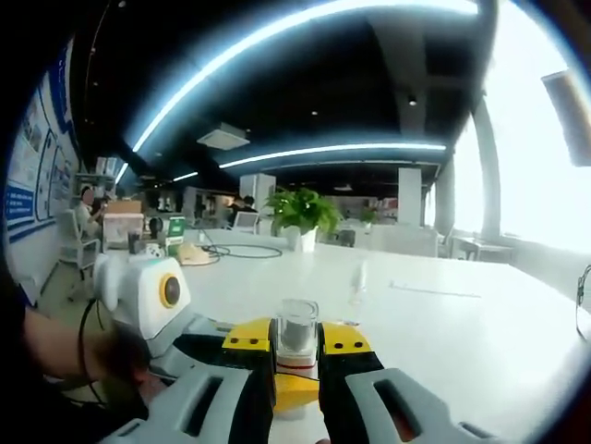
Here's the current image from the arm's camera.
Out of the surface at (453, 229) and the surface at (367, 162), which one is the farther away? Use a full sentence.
Comparing the surface at (453, 229) with the surface at (367, 162), the object at greater depth is the surface at (367, 162).
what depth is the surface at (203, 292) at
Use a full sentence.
The camera is separated from the surface at (203, 292) by 1.2 ft.
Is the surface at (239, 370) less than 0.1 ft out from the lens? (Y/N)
N
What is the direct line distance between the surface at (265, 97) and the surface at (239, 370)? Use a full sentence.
In the real scene, the surface at (265, 97) and the surface at (239, 370) are separated by 10.4 ft, point to point.
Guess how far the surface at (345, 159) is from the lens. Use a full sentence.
The z-distance from the camera to the surface at (345, 159) is 14.9 ft.
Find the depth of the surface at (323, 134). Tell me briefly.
The depth of the surface at (323, 134) is 11.4 ft.
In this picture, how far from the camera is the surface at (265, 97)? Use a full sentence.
The picture puts the surface at (265, 97) at a depth of 8.0 ft.
